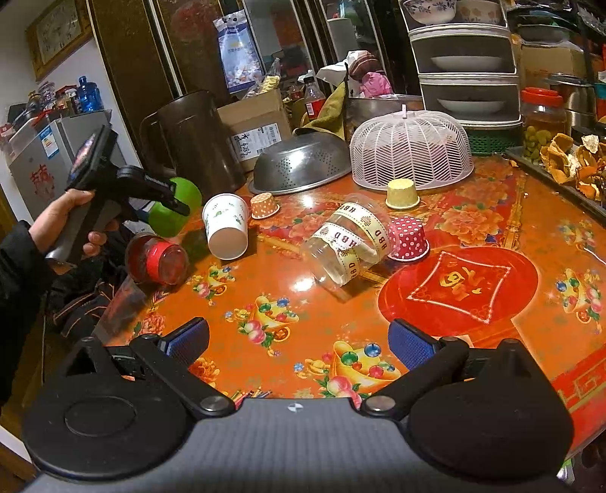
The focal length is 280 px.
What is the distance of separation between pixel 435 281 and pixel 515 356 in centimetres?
18.4

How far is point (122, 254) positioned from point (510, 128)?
1.29 metres

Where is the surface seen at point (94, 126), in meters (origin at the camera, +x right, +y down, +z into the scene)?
(-1.194, -0.735, 1.218)

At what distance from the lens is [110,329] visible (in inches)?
12.52

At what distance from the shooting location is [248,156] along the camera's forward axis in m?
0.71

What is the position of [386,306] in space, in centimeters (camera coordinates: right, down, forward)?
(7.8, 4.7, 23.7)

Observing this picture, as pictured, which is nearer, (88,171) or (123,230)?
(88,171)

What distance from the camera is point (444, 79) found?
410 mm

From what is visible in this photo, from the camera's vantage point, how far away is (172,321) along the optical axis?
30.2 cm

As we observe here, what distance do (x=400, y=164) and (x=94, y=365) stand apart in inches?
15.96

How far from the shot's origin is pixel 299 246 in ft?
1.17

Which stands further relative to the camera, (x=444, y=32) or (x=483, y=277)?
(x=444, y=32)

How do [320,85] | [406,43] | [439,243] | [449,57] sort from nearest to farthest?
[439,243]
[449,57]
[320,85]
[406,43]

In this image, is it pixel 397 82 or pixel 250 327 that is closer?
pixel 250 327

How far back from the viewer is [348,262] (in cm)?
23.8

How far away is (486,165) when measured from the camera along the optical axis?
1.322ft

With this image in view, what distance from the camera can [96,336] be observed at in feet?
1.03

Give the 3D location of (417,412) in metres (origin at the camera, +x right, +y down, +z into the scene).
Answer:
(0.026, 0.035, 0.050)

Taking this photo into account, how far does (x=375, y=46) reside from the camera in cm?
94.6

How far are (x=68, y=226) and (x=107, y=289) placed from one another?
80.2cm

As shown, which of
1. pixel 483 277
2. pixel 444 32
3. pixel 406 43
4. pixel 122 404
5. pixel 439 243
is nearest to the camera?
pixel 122 404

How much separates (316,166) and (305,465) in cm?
51.3

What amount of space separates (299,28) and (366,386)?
1.25m
